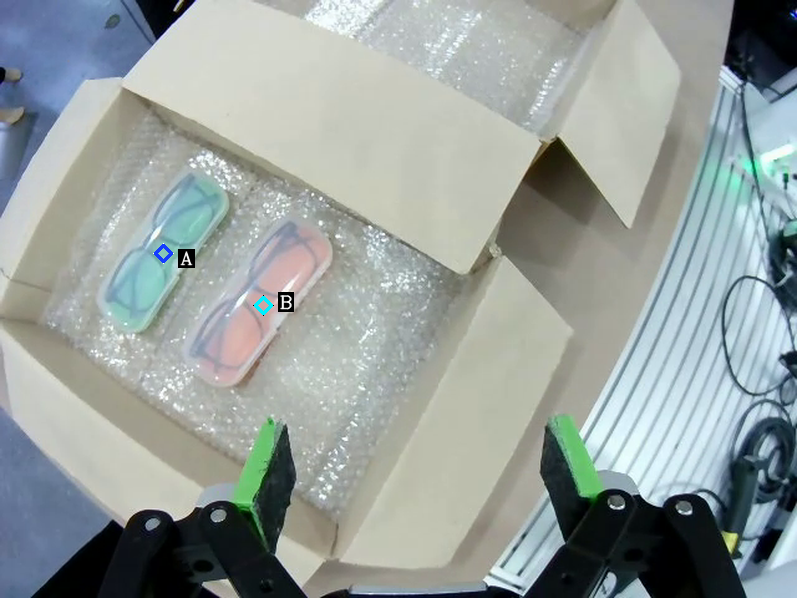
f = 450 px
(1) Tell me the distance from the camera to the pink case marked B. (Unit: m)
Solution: 0.394
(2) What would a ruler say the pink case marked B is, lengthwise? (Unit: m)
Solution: 0.173
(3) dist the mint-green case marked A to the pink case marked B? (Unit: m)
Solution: 0.116
